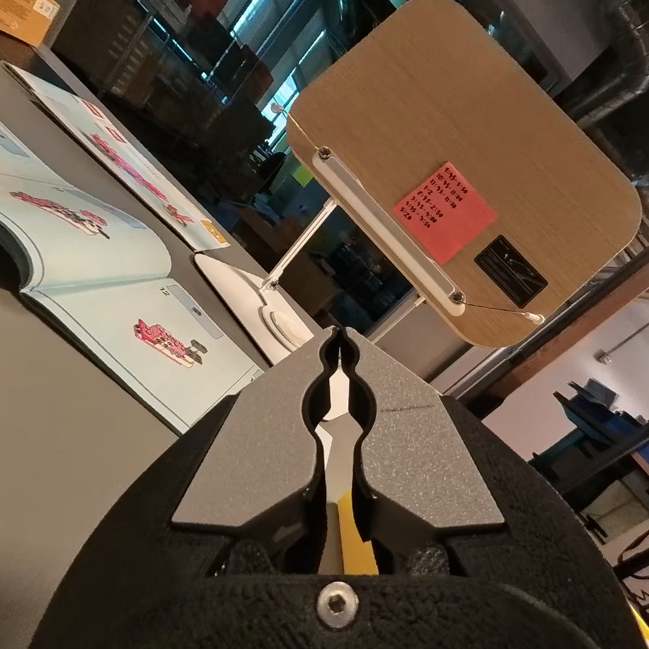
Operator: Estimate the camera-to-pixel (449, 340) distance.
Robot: 402.9cm
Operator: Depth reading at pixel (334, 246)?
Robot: 451.1cm
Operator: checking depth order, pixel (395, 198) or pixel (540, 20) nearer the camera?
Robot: pixel (395, 198)
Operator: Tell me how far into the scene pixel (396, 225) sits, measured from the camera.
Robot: 35.7cm
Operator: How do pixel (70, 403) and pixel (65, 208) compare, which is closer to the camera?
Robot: pixel (70, 403)
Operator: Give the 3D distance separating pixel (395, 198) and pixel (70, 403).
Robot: 32.6cm
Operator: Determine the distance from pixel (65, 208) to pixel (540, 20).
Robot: 307.1cm
